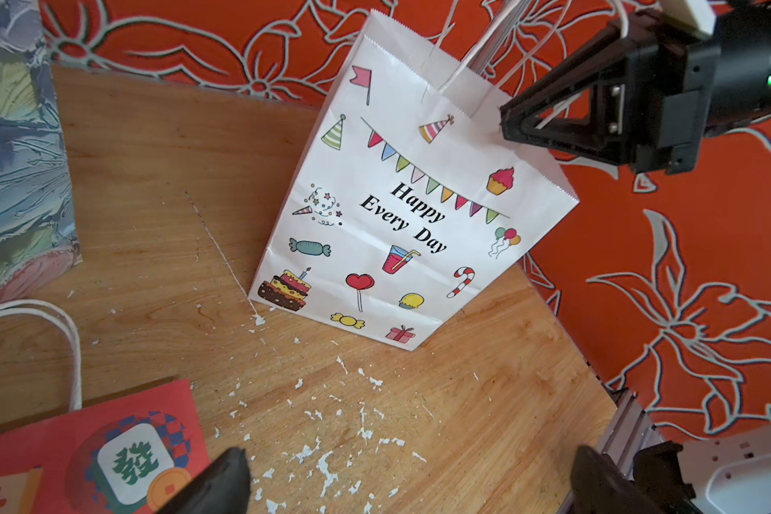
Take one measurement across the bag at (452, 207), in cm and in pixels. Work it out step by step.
True span ≈ 21.3 cm
Opposite edges: (304, 150), (537, 241)
Span in the image = √((537 − 304)² + (241 − 150)²) = 250 px
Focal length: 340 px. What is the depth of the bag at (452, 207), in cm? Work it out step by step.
Depth = focal length × true span / span in the image = 340 × 21.3 / 250 = 29.0 cm
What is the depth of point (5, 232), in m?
0.224
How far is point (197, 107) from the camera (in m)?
0.488
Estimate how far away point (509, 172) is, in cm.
27.4
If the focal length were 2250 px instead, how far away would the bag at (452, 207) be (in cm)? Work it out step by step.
Depth = focal length × true span / span in the image = 2250 × 21.3 / 250 = 191.7 cm
